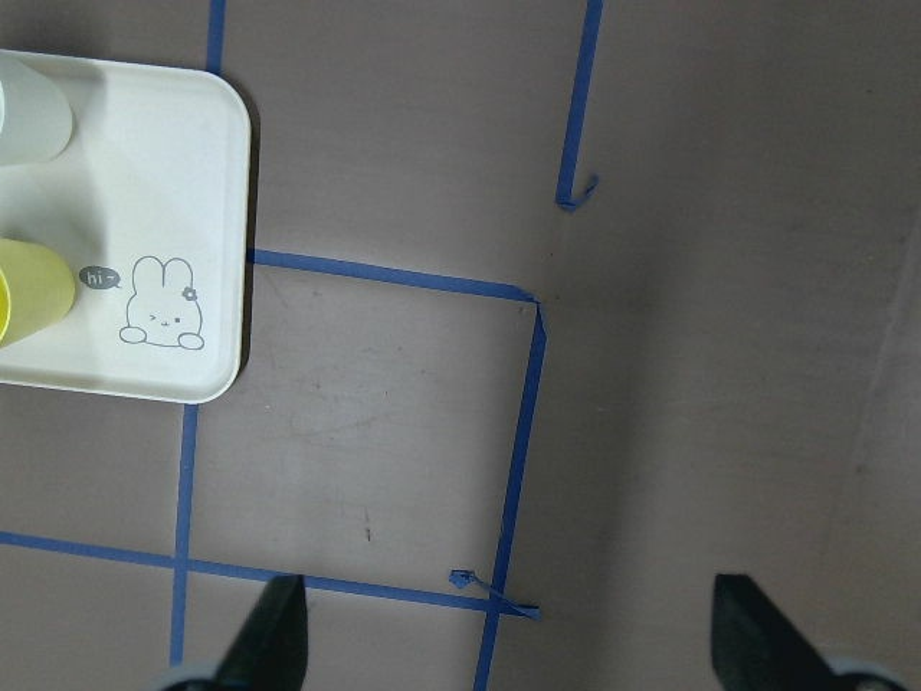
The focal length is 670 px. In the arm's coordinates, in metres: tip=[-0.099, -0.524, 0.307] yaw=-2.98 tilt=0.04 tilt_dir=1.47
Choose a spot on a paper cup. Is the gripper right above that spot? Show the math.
Paper cup: at (36, 279)
Spot straight below the gripper: (489, 362)
Error right in the picture: about -0.284 m
Error up in the picture: about 0.067 m
Picture right, in the arm's axes = (cos(yaw), sin(yaw)) = (cos(-2.98), sin(-2.98)) = (-0.987, -0.161)
Picture up, in the arm's axes = (-sin(yaw), cos(yaw)) = (0.161, -0.987)
Move = error right * picture right + error up * picture up = -0.284 * (-0.987, -0.161) + 0.067 * (0.161, -0.987) = (0.291, -0.020) m
Goal = tip + move = (-0.099, -0.524) + (0.291, -0.020) = (0.192, -0.544) m
Distance to move = sqrt(0.291^2 + (-0.020)^2) = 0.292 m
Lined up (within 0.02 m)? 0.292 >= 0.02, so no
